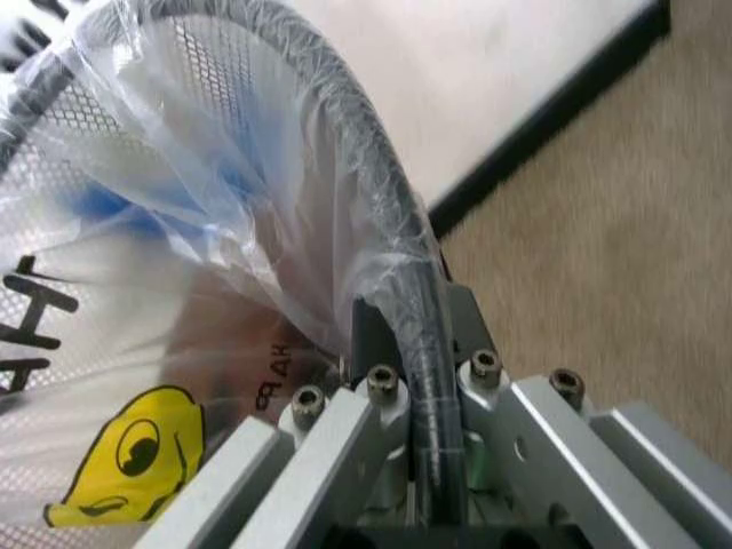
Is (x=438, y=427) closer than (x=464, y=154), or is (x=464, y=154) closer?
(x=438, y=427)

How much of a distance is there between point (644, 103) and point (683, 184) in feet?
0.330

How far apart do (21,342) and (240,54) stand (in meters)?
0.155

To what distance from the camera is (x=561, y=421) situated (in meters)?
0.070

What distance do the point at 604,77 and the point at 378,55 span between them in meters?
0.300

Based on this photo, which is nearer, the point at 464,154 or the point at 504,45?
the point at 504,45

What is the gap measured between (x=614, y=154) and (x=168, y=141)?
48.7 centimetres

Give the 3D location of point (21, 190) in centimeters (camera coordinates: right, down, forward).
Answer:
(-14.9, -2.9, 16.0)

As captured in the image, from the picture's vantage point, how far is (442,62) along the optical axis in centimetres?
41.2

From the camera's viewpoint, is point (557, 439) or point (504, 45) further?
point (504, 45)

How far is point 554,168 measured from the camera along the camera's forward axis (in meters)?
0.486

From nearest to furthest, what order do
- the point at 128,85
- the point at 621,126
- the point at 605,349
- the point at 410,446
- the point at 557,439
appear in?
the point at 557,439
the point at 410,446
the point at 128,85
the point at 605,349
the point at 621,126

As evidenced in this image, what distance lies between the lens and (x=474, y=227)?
1.733 feet

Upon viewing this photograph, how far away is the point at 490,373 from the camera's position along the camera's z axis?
0.087 meters

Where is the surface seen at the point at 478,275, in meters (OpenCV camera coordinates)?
(0.154, -0.003, 0.499)

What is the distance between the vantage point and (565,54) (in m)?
0.444

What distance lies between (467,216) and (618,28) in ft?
0.797

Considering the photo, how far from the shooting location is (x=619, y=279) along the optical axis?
39.7 cm

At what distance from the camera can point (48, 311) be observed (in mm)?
180

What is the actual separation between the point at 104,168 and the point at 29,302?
0.065 m

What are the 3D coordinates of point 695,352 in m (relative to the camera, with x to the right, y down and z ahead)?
(0.304, 0.051, 0.337)

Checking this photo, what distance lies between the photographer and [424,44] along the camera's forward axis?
39.7cm

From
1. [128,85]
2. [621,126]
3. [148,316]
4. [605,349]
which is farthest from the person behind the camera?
[621,126]
